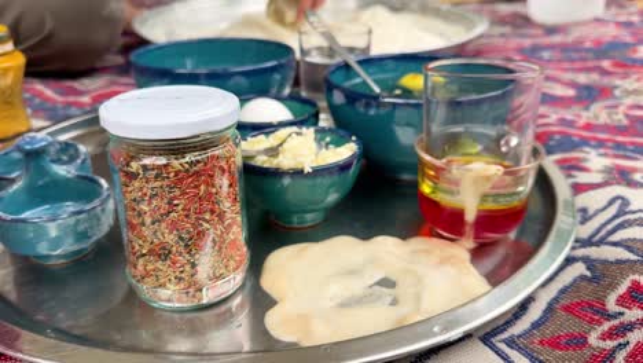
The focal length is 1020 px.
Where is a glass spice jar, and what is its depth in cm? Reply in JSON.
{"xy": [179, 193], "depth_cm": 53.8}
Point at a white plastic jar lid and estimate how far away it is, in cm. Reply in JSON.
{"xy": [169, 112], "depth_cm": 52.7}
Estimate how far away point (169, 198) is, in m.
0.538
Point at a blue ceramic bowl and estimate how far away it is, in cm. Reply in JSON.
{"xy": [390, 113], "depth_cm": 68.3}
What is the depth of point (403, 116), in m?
0.682
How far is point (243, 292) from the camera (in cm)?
58.0
